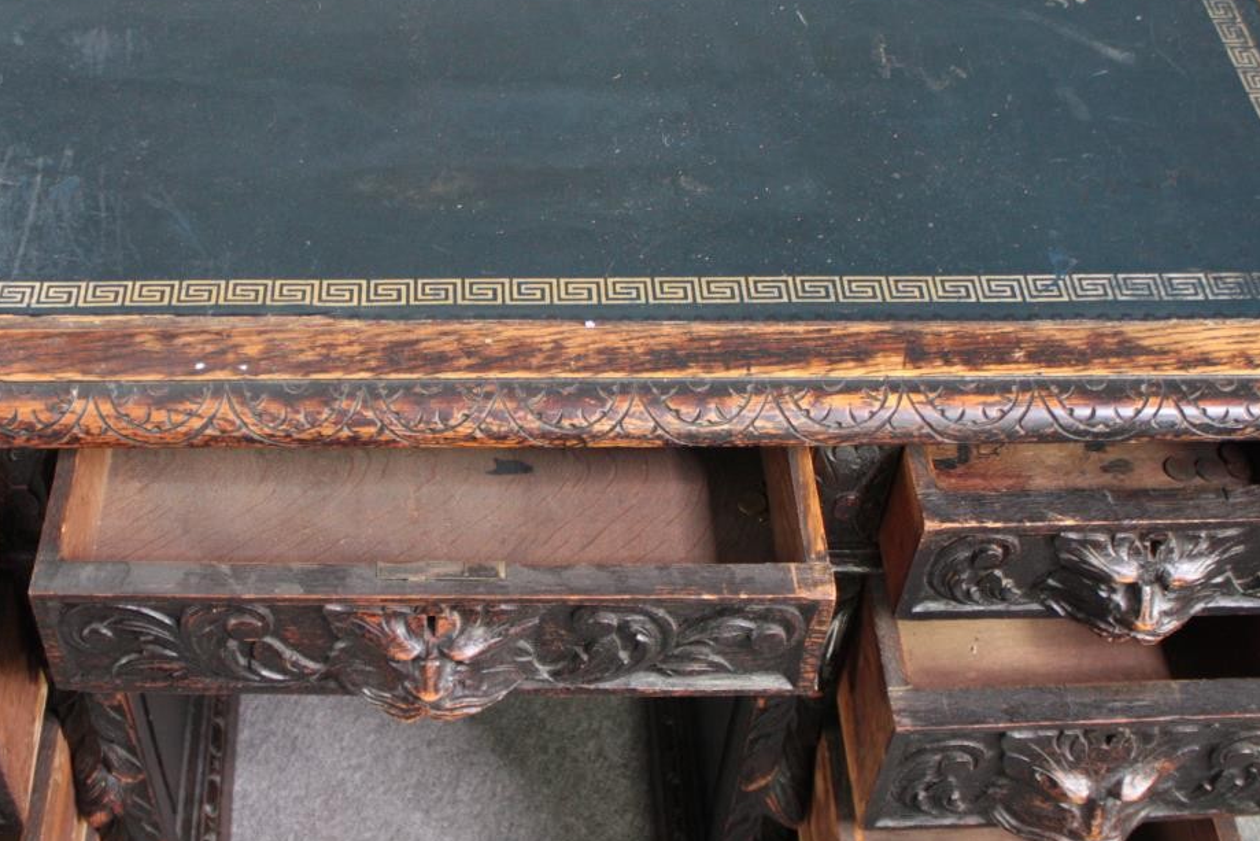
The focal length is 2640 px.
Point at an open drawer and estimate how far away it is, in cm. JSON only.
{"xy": [432, 572], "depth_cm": 154.0}
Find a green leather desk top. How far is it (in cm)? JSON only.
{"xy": [439, 65], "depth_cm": 173.8}
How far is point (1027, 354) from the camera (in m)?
1.55
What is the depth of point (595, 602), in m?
1.54
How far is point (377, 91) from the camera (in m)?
1.72
